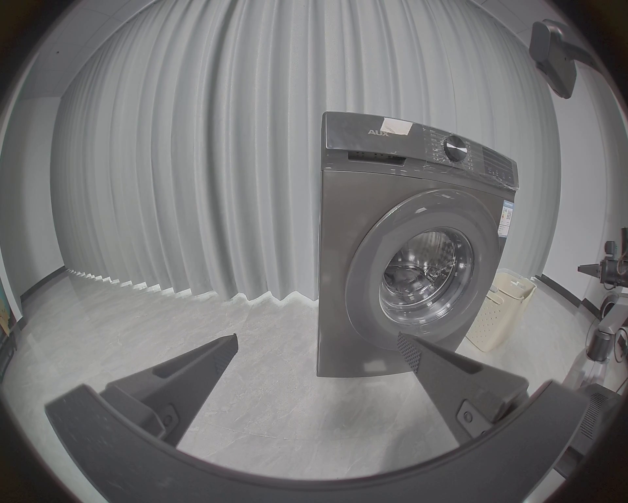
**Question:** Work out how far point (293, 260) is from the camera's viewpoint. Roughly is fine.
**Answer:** 994 mm

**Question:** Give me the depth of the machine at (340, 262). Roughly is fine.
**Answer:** 385 mm

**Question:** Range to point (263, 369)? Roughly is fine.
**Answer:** 606 mm

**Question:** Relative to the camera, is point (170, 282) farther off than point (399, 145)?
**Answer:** yes

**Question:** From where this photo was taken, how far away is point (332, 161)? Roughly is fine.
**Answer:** 306 mm

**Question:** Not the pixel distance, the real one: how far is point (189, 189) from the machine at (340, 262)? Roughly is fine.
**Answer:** 964 mm

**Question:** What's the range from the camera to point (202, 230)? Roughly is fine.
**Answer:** 871 mm

